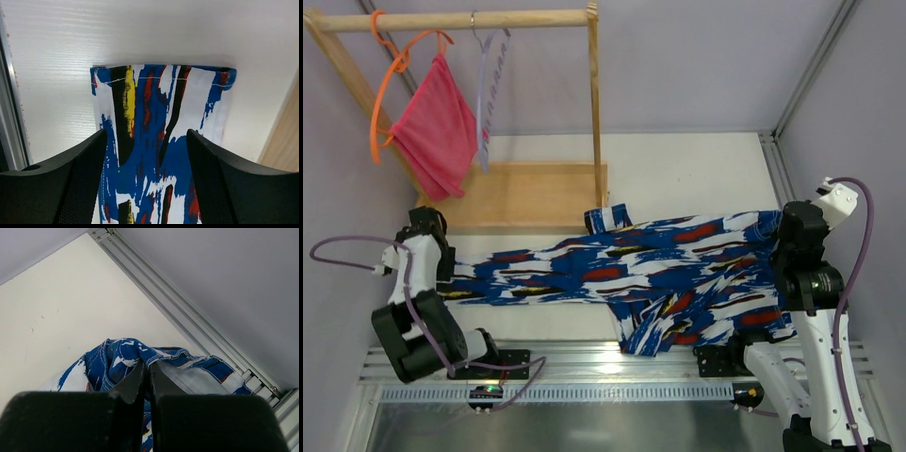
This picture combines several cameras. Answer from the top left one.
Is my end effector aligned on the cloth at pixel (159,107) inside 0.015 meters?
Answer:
No
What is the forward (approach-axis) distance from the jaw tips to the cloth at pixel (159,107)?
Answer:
5.8 centimeters from the fingertips.
